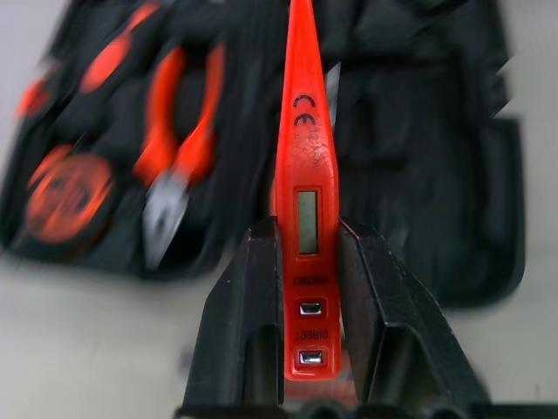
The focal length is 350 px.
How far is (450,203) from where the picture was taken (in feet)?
0.605

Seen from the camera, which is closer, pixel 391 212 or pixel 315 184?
pixel 315 184

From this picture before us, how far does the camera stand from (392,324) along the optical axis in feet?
0.192

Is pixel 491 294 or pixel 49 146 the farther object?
pixel 49 146

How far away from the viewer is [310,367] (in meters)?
0.097

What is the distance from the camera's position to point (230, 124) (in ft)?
0.637

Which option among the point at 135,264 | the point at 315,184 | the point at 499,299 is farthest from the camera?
the point at 135,264

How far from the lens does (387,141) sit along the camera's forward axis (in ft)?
0.610

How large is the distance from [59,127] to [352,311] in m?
0.213

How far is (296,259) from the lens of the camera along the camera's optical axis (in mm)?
91

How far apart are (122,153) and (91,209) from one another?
3.7cm

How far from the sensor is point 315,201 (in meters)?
0.089

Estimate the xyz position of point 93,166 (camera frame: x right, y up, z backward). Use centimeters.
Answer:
(-10.6, 2.5, -19.8)

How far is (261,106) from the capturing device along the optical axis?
0.198 meters

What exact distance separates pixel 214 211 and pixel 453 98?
15.2cm

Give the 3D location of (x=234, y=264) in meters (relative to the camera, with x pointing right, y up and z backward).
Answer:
(-0.010, -0.012, -0.078)

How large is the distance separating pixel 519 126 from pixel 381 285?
158 millimetres

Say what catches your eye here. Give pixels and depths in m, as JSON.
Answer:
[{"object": "orange tester screwdriver", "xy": [303, 175], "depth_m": 0.089}]
